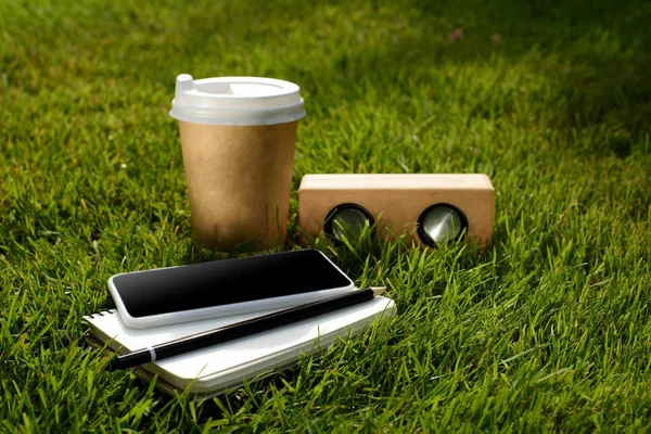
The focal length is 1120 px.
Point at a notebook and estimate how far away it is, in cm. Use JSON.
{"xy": [233, 353], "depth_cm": 63.4}
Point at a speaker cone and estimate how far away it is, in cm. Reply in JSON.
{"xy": [441, 224], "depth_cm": 79.7}
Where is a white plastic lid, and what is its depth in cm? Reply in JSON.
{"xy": [235, 101], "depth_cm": 74.3}
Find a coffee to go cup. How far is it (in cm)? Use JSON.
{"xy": [239, 156], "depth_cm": 76.2}
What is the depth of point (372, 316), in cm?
68.3
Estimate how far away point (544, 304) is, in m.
0.714
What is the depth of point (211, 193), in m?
0.778
